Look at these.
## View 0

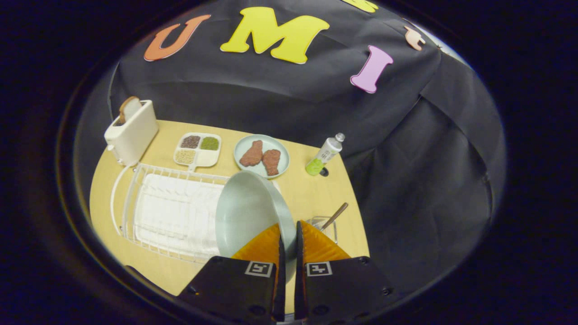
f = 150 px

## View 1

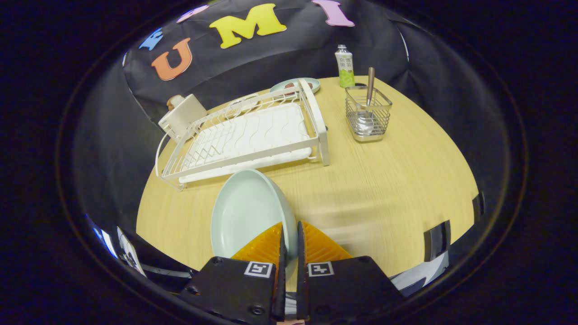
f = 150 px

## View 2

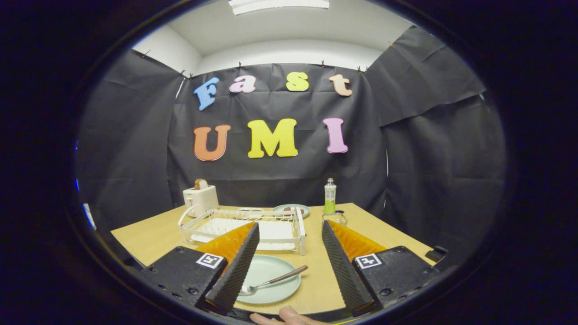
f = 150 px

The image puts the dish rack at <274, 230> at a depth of 50.8 cm.
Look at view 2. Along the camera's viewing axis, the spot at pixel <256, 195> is 98.3 cm out.
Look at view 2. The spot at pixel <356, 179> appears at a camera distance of 102.3 cm.
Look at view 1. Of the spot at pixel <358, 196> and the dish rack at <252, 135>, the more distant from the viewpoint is the dish rack at <252, 135>.
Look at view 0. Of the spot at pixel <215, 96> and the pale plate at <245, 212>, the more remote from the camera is the spot at pixel <215, 96>.
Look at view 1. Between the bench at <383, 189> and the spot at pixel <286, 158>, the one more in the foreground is the bench at <383, 189>.
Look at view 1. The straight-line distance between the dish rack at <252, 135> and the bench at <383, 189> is 34.6 cm.
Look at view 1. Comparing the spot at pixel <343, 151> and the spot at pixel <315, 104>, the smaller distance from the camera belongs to the spot at pixel <315, 104>.
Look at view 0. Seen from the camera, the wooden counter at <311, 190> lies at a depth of 53.1 cm.
